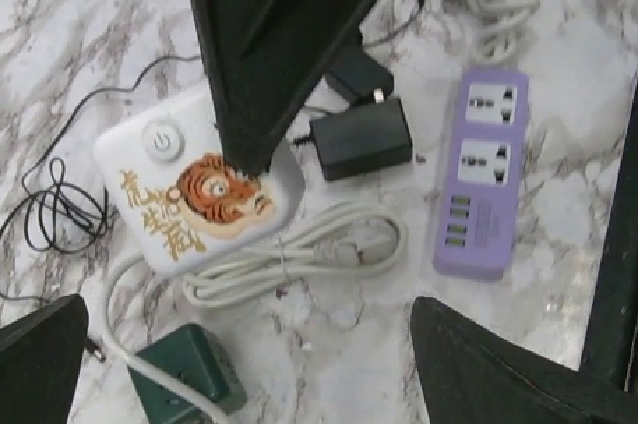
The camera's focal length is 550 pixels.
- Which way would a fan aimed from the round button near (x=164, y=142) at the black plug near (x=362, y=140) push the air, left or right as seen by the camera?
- Right.
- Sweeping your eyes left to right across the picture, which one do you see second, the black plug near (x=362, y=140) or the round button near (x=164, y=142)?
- The black plug.
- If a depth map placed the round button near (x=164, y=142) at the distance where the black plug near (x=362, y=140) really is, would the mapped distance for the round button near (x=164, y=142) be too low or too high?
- Too high.
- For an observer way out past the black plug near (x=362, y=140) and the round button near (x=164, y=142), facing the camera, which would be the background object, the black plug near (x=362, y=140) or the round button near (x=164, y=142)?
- The round button.
